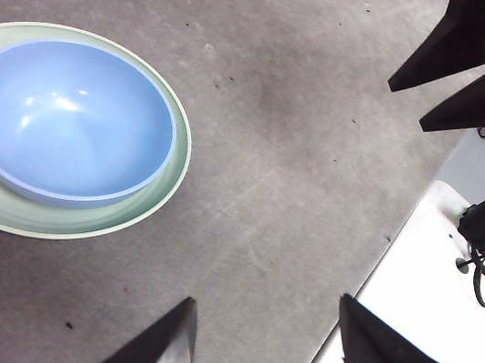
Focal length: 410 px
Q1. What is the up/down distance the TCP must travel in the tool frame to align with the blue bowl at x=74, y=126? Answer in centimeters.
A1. up by 1.4

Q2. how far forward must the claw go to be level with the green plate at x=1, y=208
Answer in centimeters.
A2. 14.0

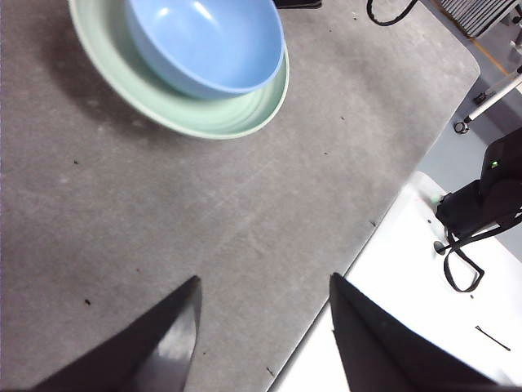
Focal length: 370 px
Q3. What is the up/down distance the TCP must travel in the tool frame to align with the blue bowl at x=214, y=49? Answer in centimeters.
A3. up by 7.9

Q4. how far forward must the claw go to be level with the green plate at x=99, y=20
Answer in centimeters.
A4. 29.3

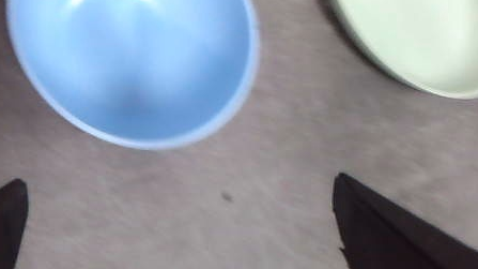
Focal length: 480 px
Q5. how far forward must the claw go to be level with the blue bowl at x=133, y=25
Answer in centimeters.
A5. 19.2

